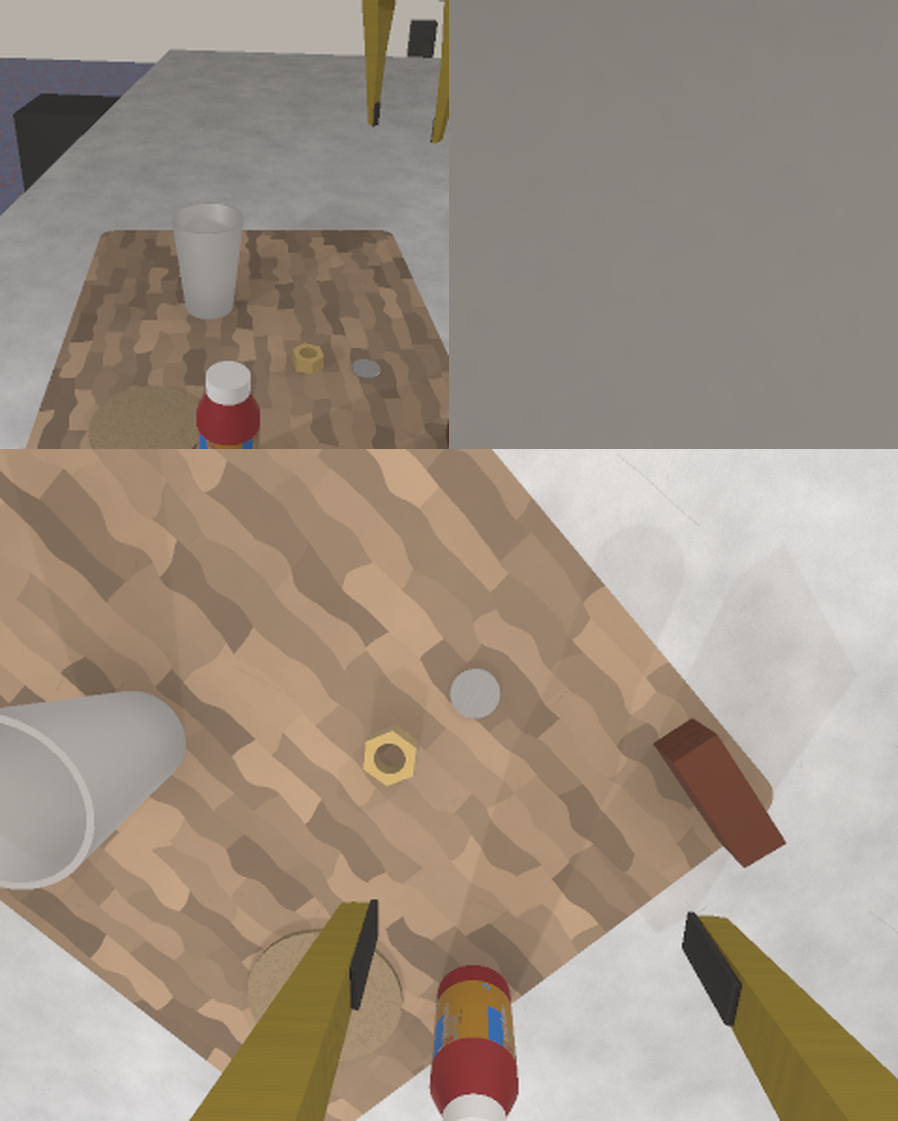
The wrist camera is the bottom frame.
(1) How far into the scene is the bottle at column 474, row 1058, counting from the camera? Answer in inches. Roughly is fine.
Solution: 12 inches
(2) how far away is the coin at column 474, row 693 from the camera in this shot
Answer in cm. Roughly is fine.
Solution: 32 centimetres
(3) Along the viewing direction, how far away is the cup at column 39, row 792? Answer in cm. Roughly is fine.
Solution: 29 centimetres
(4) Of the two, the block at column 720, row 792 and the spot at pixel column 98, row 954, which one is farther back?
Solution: the spot at pixel column 98, row 954
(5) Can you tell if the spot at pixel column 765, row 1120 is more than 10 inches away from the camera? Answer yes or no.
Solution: yes
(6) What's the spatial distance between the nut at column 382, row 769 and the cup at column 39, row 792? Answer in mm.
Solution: 159 millimetres
